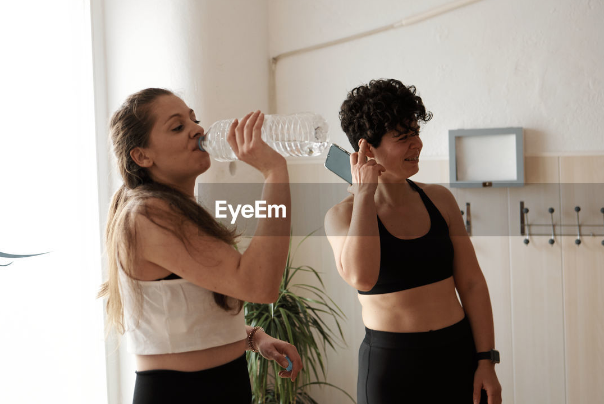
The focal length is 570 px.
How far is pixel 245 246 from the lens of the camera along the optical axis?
2.46 m

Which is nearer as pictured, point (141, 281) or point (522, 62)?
point (141, 281)

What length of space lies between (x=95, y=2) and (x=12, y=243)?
3.47 feet

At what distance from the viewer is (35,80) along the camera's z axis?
2.15 meters

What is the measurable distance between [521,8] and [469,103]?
0.43 metres

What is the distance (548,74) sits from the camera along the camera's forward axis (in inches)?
90.3

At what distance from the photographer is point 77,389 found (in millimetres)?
2274

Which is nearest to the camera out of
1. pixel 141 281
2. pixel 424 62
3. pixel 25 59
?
pixel 141 281

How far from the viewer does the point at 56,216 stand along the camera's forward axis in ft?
7.31

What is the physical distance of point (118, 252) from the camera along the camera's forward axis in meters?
1.09

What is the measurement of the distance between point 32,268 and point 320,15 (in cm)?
171

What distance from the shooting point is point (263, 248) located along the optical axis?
41.2 inches

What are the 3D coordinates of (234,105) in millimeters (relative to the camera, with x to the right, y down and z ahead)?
(-306, -440, 2588)

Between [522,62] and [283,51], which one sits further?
[283,51]

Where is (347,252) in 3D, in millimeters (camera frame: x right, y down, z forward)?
(120, 132, 1477)

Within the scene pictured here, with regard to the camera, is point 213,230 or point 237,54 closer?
point 213,230

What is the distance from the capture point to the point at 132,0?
7.88ft

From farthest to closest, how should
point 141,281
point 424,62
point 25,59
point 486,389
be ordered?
point 424,62 → point 25,59 → point 486,389 → point 141,281

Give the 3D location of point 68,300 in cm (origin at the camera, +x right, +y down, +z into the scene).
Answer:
(-93, 39, 225)

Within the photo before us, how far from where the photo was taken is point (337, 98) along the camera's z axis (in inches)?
106

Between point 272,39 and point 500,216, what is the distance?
140 cm

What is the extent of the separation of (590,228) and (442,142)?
2.27 feet

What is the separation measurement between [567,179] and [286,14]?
153 centimetres
